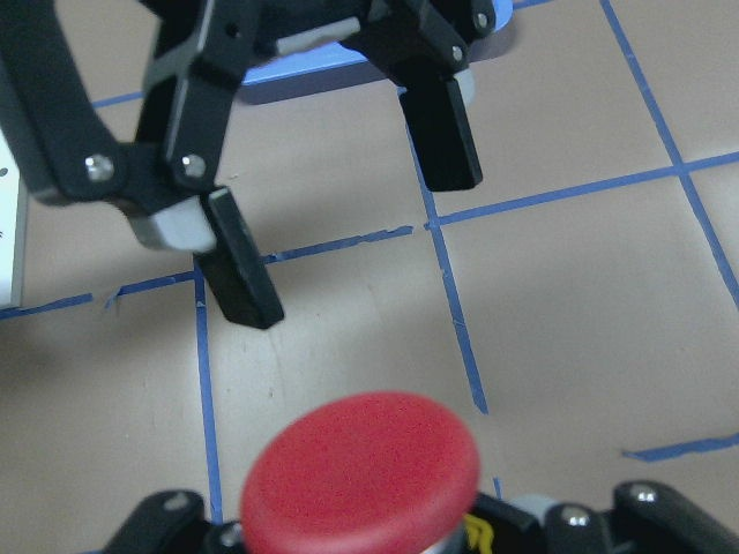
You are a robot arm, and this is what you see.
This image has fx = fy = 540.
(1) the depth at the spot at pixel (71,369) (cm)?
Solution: I'd estimate 51.6 centimeters.
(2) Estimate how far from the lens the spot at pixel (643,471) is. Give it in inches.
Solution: Roughly 16.7 inches from the viewpoint.
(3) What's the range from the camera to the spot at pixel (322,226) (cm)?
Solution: The camera is 53.3 centimeters from the spot at pixel (322,226).
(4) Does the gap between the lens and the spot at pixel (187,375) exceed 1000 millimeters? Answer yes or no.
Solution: No
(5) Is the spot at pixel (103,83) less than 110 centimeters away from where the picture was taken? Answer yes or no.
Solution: Yes
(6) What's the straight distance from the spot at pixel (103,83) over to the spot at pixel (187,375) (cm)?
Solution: I'd say 37.7 centimeters.
